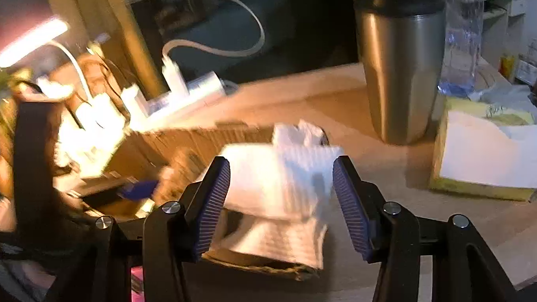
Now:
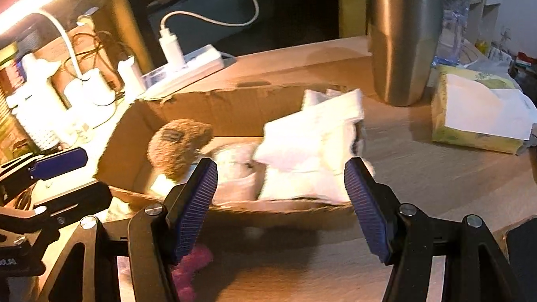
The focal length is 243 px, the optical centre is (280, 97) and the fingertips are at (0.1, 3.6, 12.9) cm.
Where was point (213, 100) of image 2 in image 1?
[196, 138]
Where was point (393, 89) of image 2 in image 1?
[389, 126]
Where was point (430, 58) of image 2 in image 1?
[431, 90]
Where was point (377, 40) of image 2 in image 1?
[368, 72]
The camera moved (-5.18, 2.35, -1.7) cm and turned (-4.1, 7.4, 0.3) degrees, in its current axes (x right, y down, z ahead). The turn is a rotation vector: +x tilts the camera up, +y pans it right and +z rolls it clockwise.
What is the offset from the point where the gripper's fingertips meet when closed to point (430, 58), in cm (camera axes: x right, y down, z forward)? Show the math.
Same point in image 1: (431, 90)
Lens distortion: too large to triangulate
Depth ≈ 23.7 cm
Right of the camera ≈ 17.1 cm
Down from the camera ≈ -4.5 cm
From the fingertips = (right, down, depth) − fingertips = (17.1, -4.5, 23.7) − (0.1, 3.6, 12.9) = (17.0, -8.1, 10.8) cm
Would closing now pinch that exact spot? no
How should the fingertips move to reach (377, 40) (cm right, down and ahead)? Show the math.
Same point in image 1: (368, 72)
Lens distortion: too large to triangulate
Depth ≈ 25.7 cm
Right of the camera ≈ 11.1 cm
Down from the camera ≈ -6.6 cm
From the fingertips = (right, down, depth) − fingertips = (11.1, -6.6, 25.7) − (0.1, 3.6, 12.9) = (11.0, -10.2, 12.8) cm
Would closing now pinch that exact spot? no
